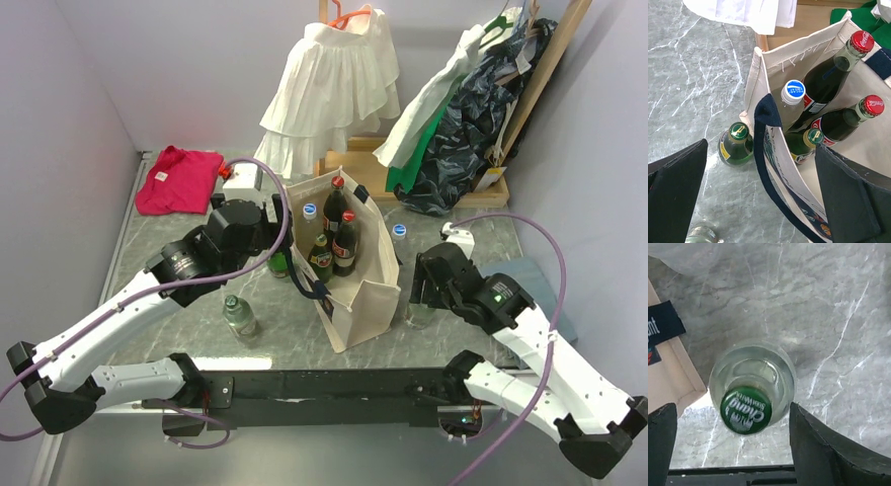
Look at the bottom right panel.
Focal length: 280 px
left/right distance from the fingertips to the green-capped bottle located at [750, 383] right 1.0 centimeters
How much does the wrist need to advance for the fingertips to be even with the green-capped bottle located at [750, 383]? 0.9 centimeters
